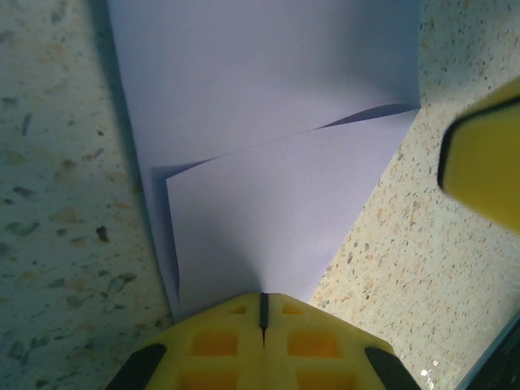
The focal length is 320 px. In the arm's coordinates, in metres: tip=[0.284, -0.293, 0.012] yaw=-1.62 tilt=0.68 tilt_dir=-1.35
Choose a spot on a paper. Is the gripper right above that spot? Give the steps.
Paper: pixel (226, 77)
Where the gripper would land: (259, 306)
Error right in the picture ≈ -0.010 m
Error up in the picture ≈ 0.065 m
Picture right, in the arm's axes = (cos(yaw), sin(yaw)) = (cos(-1.62), sin(-1.62)) = (-0.049, -0.999)
Picture up, in the arm's axes = (-sin(yaw), cos(yaw)) = (0.999, -0.049)
Move = error right × picture right + error up × picture up = -0.010 × (-0.049, -0.999) + 0.065 × (0.999, -0.049) = (0.065, 0.007) m
Goal = tip + move = (0.284, -0.293) + (0.065, 0.007) = (0.349, -0.286) m
Length of the move = √(0.065² + 0.007²) = 0.065 m
Lined up (within 0.02 m)? 0.065 ≥ 0.02, so no
